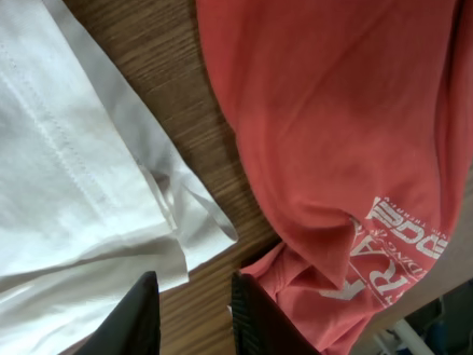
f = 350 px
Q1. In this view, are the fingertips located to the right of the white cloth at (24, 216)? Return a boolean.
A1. true

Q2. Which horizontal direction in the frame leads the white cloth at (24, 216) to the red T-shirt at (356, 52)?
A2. right

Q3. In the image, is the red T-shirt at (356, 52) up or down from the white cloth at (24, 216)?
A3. up

